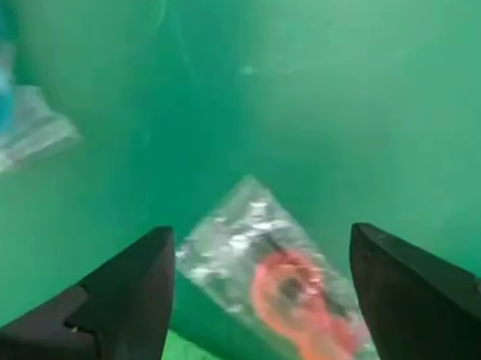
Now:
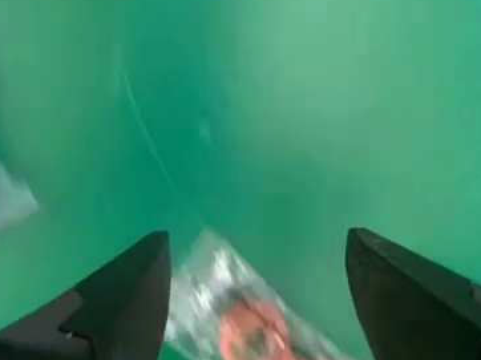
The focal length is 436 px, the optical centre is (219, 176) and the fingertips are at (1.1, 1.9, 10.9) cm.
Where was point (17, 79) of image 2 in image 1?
[58, 1]
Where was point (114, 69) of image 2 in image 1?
[159, 1]
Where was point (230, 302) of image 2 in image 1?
[265, 249]
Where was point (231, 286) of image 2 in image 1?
[268, 233]
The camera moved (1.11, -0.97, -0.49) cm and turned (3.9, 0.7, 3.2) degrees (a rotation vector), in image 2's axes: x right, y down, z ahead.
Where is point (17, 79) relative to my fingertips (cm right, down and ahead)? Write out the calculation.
Match in image 1: (58, 1)
Lens distortion: small
With the camera's turn undone = (58, 1) rotated by (-3.9, -0.7, -3.2) degrees = (47, 43)
Parallax in y = 43 − 79 = -36 px
Pixels from centre = 43 − 176 = -133 px
Depth = (focal length × move down − pixels from centre × move ahead) / parallax = (436 × (-0.97) − (-133) × (-0.49)) / (-36) = (-422.92 − 65.17) / (-36) = -488.09 / (-36) = 13.6 cm
Right of the camera = (x − centre x) × depth / focal length = (17 − 219) × 13.6 / 436 = -6.3 cm
Down from the camera = (y − centre y) × depth / focal length = (79 − 176) × 13.6 / 436 = -3.0 cm
From the fingertips = (right, down, depth) − fingertips = (-6.3, -3.0, 13.6) − (1.1, 1.9, 10.9) = (-7.4, -4.9, 2.7) cm
Between the fingers? no
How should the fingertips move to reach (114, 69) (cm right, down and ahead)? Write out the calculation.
Match in image 1: (159, 1)
Lens distortion: small
With the camera's turn undone = (159, 1) rotated by (-3.9, -0.7, -3.2) degrees = (146, 38)
Parallax in x = 146 − 114 = 32 px
Pixels from centre = 146 − 219 = -73 px
Depth = (focal length × move right − pixels from centre × move ahead) / parallax = (436 × 1.11 − (-73) × (-0.49)) / 32 = (483.96 − 35.77) / 32 = 448.19 / 32 = 14.0 cm
Right of the camera = (x − centre x) × depth / focal length = (114 − 219) × 14.0 / 436 = -3.4 cm
Down from the camera = (y − centre y) × depth / focal length = (69 − 176) × 14.0 / 436 = -3.4 cm
From the fingertips = (right, down, depth) − fingertips = (-3.4, -3.4, 14.0) − (1.1, 1.9, 10.9) = (-4.5, -5.3, 3.1) cm
Between the fingers? no
